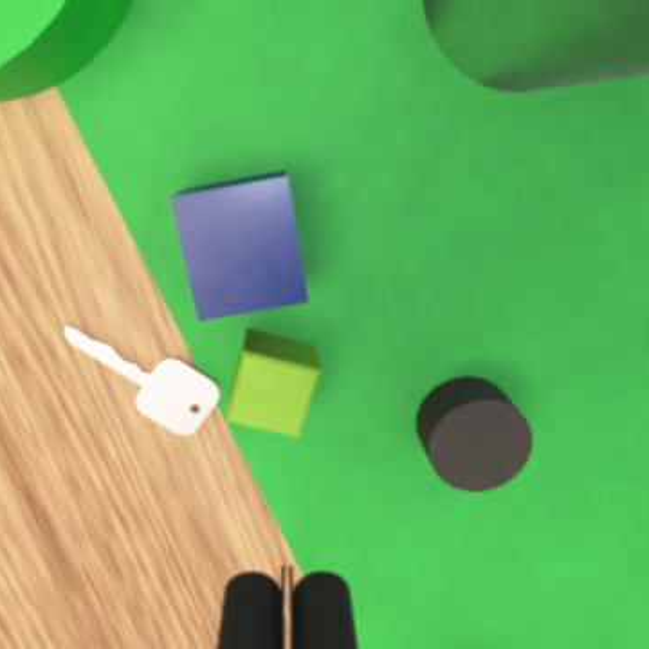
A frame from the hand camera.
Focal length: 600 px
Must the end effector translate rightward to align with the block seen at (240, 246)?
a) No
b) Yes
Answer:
a) No
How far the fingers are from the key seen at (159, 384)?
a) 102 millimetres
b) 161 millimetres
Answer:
a) 102 millimetres
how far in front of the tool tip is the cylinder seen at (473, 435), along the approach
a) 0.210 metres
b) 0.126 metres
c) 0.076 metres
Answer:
c) 0.076 metres
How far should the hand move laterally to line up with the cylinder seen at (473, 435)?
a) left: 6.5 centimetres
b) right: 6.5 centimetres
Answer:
b) right: 6.5 centimetres
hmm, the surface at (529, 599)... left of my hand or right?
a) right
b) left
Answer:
a) right
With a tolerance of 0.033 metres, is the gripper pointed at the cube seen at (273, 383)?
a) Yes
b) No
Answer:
a) Yes
